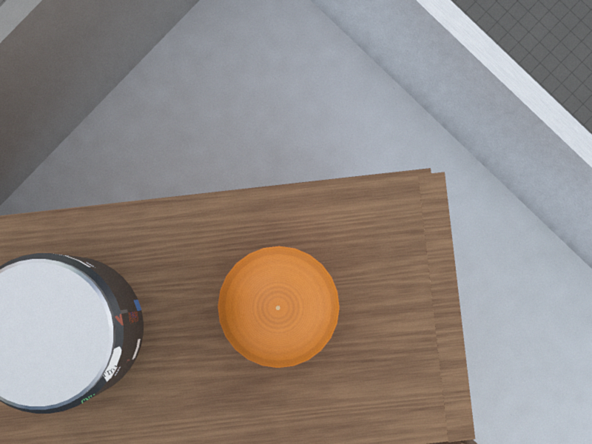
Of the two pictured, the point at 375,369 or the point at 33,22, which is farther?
the point at 33,22

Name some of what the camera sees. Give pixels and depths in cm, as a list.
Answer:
- jar [64,331]: 87.3 cm

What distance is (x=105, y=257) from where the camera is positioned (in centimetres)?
101.9

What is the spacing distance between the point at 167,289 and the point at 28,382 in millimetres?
166

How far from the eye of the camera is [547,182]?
155.8cm

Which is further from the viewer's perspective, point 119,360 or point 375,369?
point 375,369

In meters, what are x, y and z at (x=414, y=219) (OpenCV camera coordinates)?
(0.075, -0.002, 1.020)

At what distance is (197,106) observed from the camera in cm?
179.2

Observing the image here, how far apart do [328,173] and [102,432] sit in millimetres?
813

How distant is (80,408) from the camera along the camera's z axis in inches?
39.98

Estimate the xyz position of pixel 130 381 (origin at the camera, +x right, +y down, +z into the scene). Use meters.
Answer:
(-0.105, 0.102, 1.016)

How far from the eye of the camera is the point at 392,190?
1.021 m

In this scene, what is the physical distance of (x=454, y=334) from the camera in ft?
3.336

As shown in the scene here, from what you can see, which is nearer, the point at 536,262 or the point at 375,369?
the point at 375,369

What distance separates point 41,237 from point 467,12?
70.88 inches

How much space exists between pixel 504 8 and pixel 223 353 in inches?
71.22

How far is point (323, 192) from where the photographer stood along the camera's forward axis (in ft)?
3.349

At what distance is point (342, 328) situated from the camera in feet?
3.338
